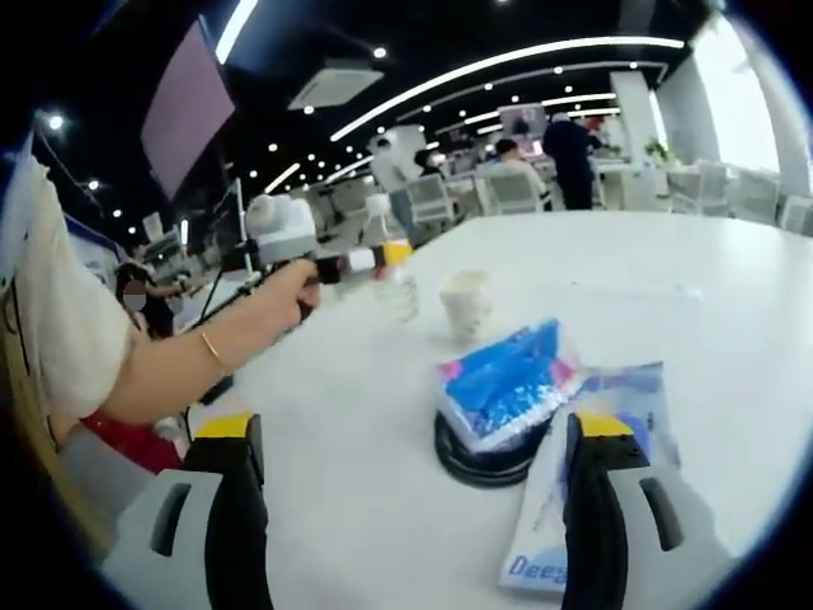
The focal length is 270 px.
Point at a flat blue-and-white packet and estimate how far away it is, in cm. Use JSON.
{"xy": [540, 515], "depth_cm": 12.2}
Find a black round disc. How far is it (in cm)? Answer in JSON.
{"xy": [470, 460], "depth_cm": 18.7}
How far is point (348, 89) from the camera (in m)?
2.60
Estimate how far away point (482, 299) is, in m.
0.33
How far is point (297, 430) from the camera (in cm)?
28.6
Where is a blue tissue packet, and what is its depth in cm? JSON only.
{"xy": [502, 379], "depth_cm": 21.3}
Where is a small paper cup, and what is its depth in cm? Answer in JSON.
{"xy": [465, 303], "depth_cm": 32.4}
